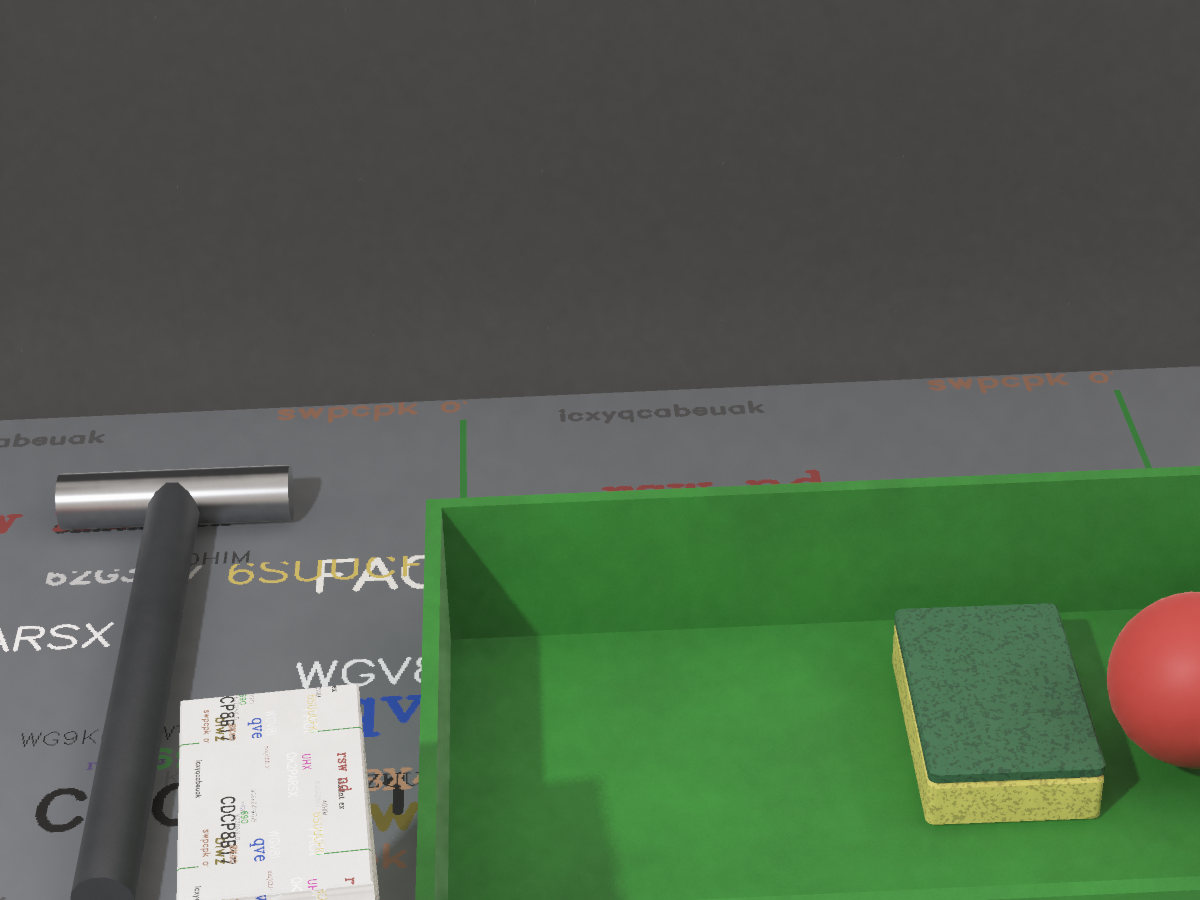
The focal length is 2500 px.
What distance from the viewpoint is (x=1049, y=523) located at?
3.591 ft

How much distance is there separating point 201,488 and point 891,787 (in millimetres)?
367

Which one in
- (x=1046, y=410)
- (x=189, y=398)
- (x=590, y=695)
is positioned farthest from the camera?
(x=189, y=398)

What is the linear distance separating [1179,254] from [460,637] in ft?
1.583

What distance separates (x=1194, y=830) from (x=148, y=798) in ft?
1.384

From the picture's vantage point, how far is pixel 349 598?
114.8 cm

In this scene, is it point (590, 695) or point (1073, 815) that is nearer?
point (1073, 815)

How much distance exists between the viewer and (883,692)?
107.8 cm

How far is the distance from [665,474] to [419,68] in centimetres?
24.4

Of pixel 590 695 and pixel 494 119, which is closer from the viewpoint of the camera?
pixel 590 695

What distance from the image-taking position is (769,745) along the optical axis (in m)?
1.051

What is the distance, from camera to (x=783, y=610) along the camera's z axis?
111.5 cm

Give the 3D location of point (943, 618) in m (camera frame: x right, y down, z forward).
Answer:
(0.148, 0.072, 1.073)

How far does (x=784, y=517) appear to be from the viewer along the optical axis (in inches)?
42.78

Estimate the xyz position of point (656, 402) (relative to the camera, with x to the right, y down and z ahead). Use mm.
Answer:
(29, -24, 1281)

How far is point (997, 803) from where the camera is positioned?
3.280 feet

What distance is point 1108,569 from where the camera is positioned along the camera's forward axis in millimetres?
1110
